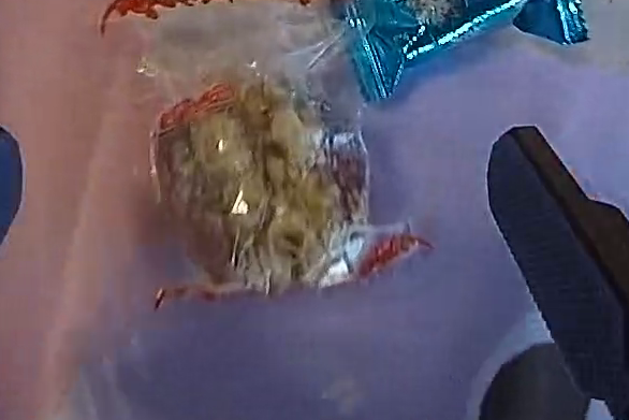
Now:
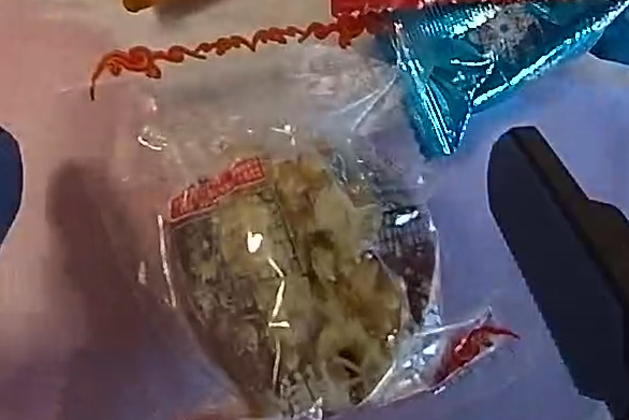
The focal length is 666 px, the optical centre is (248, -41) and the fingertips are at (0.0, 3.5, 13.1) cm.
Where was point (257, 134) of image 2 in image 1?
[230, 67]
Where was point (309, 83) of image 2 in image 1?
[275, 30]
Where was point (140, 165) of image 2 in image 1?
[136, 88]
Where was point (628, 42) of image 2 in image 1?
[545, 18]
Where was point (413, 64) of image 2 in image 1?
[359, 22]
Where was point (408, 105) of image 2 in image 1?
[352, 54]
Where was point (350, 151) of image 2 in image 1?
[303, 85]
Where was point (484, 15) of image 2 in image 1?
out of view
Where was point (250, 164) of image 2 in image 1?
[223, 87]
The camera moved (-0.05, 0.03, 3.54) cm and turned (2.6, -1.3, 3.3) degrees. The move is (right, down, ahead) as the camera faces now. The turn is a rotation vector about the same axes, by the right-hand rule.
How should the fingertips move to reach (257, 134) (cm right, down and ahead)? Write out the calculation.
Match in image 1: (230, 67)
Lens distortion: too large to triangulate
Depth by eye ~ 12.5 cm
Right of the camera = (x - centre x) * depth / focal length = (257 - 248) * 12.5 / 666 = 0.2 cm
Down from the camera = (y - centre y) * depth / focal length = (134 - (-41)) * 12.5 / 666 = 3.3 cm
From the fingertips = (right, down, depth) - fingertips = (0.2, 3.3, 12.5) - (0.0, 3.5, 13.1) = (0.2, -0.2, -0.6) cm
Between the fingers? yes
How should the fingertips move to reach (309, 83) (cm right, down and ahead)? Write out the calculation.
Match in image 1: (275, 30)
Lens distortion: small
With the camera's turn undone = (275, 30) rotated by (-2.6, 1.3, -3.3) degrees = (295, 59)
Parallax in y = 59 - 83 = -24 px
Pixels from centre = 59 - (-41) = 100 px
Depth = (focal length * move down - pixels from centre * move ahead) / parallax = (666 * 0.03 - 100 * 3.54) / (-24) = (19.98 - 354) / (-24) = -334.02 / (-24) = 13.9 cm
Right of the camera = (x - centre x) * depth / focal length = (309 - 248) * 13.9 / 666 = 1.3 cm
Down from the camera = (y - centre y) * depth / focal length = (83 - (-41)) * 13.9 / 666 = 2.6 cm
From the fingertips = (right, down, depth) - fingertips = (1.3, 2.6, 13.9) - (0.0, 3.5, 13.1) = (1.3, -0.9, 0.8) cm
Between the fingers? maybe
